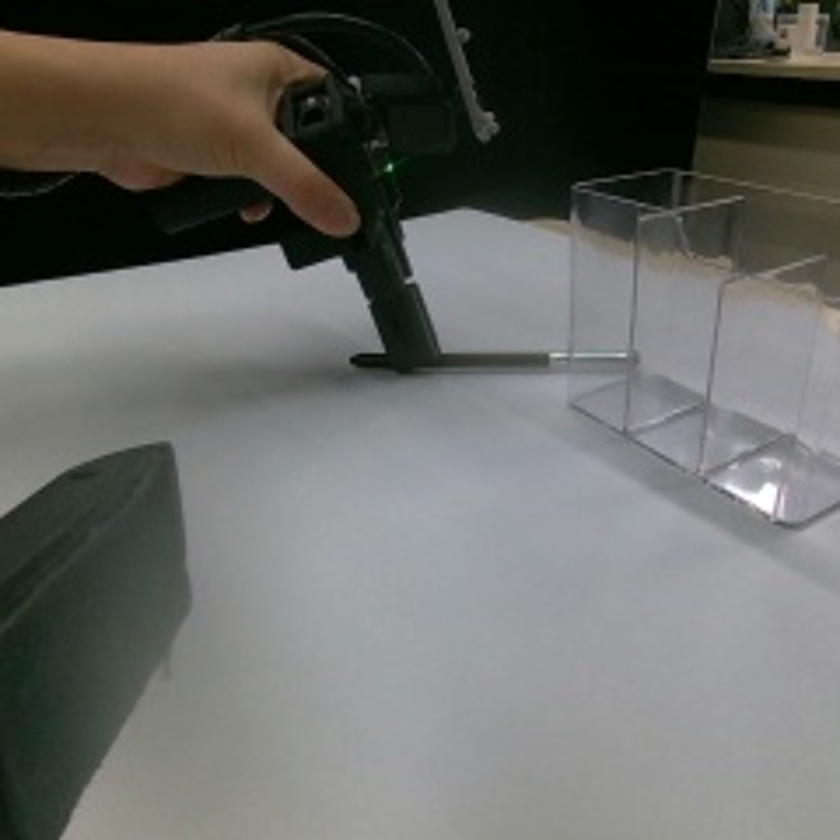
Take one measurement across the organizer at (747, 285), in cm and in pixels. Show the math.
Real span ~ 11.8 cm
Edges: (709, 481), (763, 185)
Span in the image = sqrt((763 - 709)**2 + (481 - 185)**2) = 301 px
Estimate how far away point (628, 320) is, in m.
0.30
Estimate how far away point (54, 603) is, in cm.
6.2
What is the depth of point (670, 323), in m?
0.28
